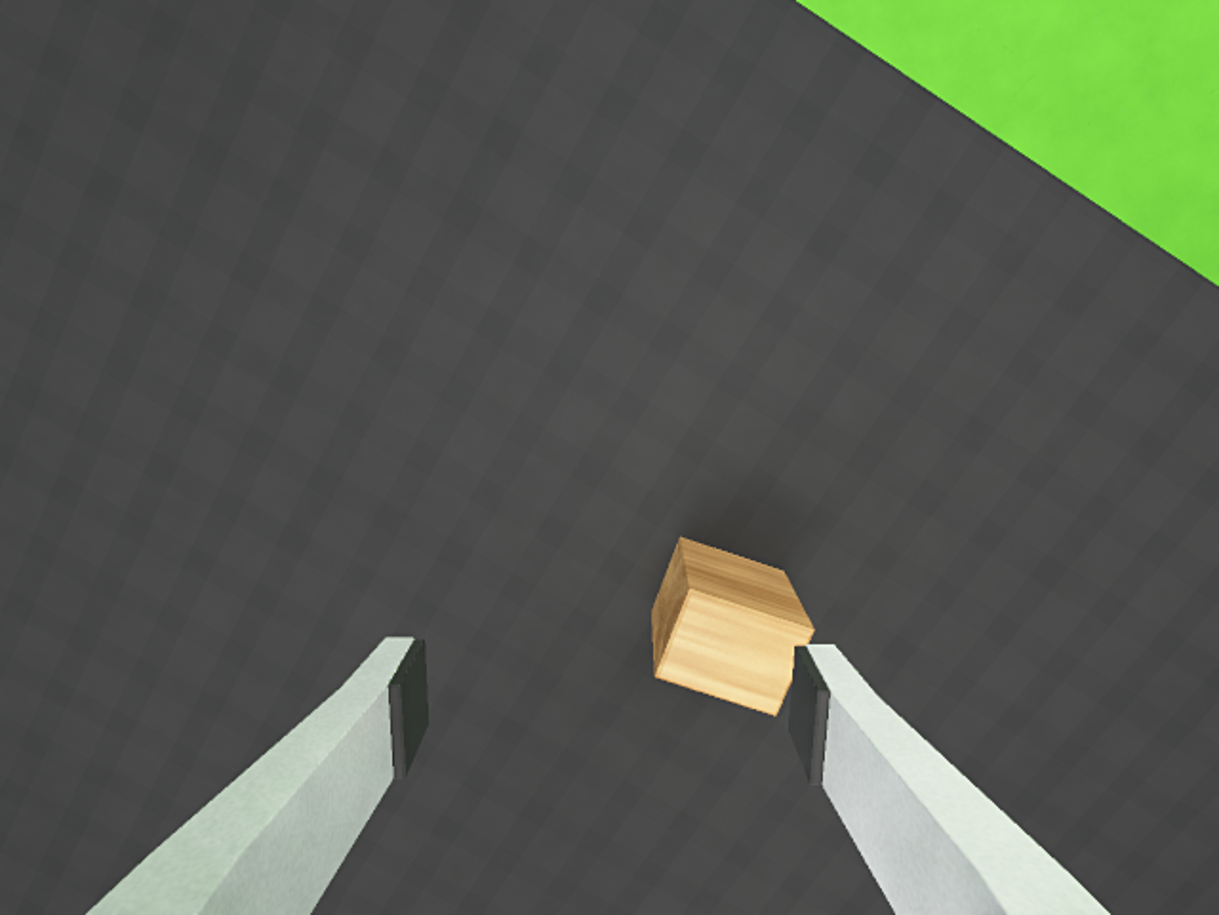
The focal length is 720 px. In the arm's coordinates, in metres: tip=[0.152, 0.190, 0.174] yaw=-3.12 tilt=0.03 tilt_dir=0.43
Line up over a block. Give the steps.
Block: at (728, 628)
Spot straight below the gripper: (622, 472)
Error right in the picture ≈ 0.039 m
Error up in the picture ≈ -0.042 m
Picture right, in the arm's axes = (cos(yaw), sin(yaw)) = (cos(-3.12), sin(-3.12)) = (-1.000, -0.022)
Picture up, in the arm's axes = (-sin(yaw), cos(yaw)) = (0.022, -1.000)
Move = error right · picture right + error up · picture up = 0.039 · (-1.000, -0.022) + (-0.042) · (0.022, -1.000) = (-0.040, 0.041) m
Goal = tip + move = (0.152, 0.190) + (-0.040, 0.041) = (0.112, 0.231) m
Length of the move = √((-0.040)² + 0.041²) = 0.057 m
Already lined up (within 0.02 m)? 0.057 ≥ 0.02, so no
